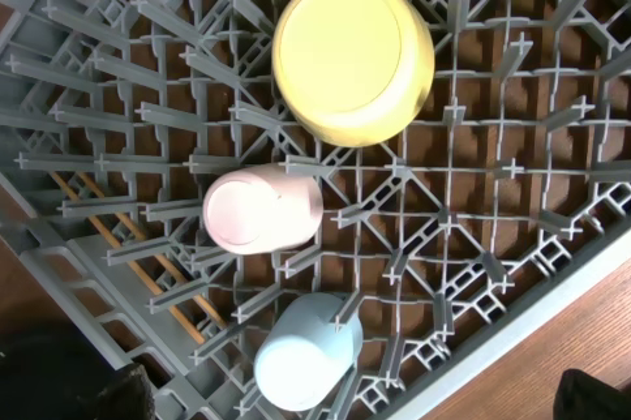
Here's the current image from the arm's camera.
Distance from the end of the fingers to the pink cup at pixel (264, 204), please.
0.209 meters.
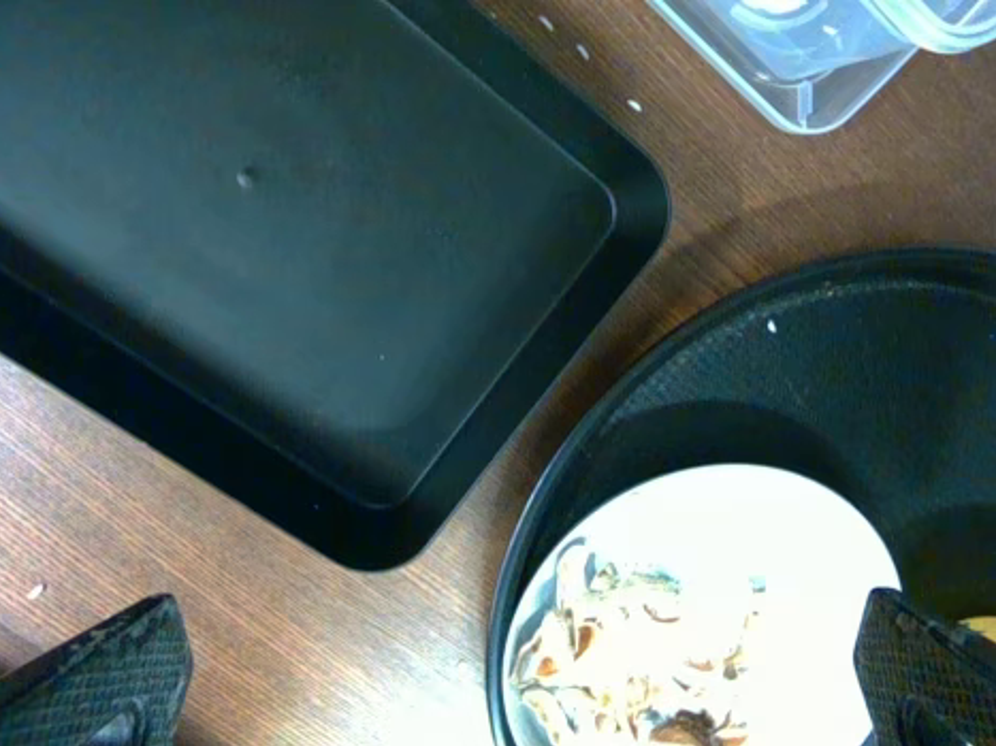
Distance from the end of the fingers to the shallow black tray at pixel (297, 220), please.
0.219 meters.
